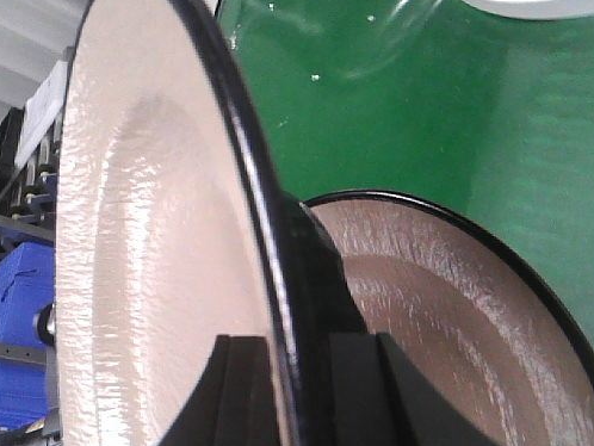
Prompt: At what distance from the camera does point (190,279) appear? Reply in plain English.
Response: Point (190,279) lies at roughly 205 mm from the camera.

Prompt: Camera-to-point (400,36) range? Reply in plain English.
Response: In camera coordinates, point (400,36) has a depth of 704 mm.

Prompt: For point (537,1) and point (222,284), which is farther from the camera? Reply in plain English.
Response: Between point (537,1) and point (222,284), the object deeper in the scene is point (537,1).

Prompt: camera distance: point (543,321) less than point (285,336)? True or false?
Response: False.

Prompt: Point (432,8) — depth? Reply in plain English.
Response: Point (432,8) appears at a camera distance of 644 mm.

Prompt: Between point (543,321) and point (432,8), what's the distance? Reply in plain English.
Response: In the real scene, point (543,321) and point (432,8) are separated by 510 mm, point to point.

